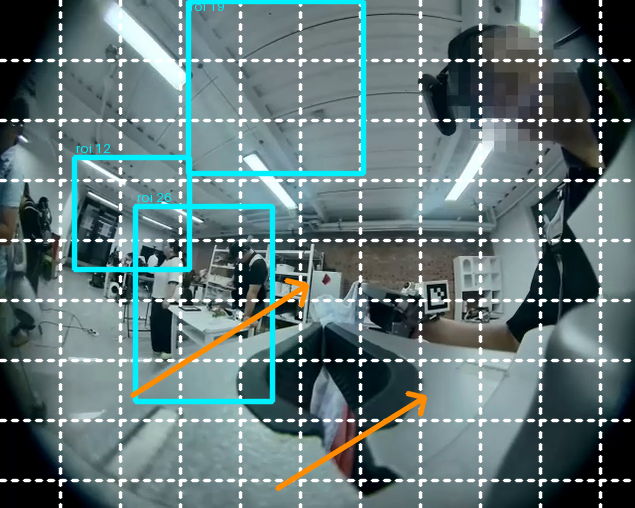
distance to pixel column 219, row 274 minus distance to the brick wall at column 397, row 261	2.5 ft
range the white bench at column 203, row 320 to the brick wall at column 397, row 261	10.6 ft
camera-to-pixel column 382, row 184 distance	7.4 ft
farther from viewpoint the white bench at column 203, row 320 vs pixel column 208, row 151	pixel column 208, row 151
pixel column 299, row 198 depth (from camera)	9.7 ft
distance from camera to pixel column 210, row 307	4.6 ft
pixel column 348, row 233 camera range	11.1 ft
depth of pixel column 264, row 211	10.8 ft
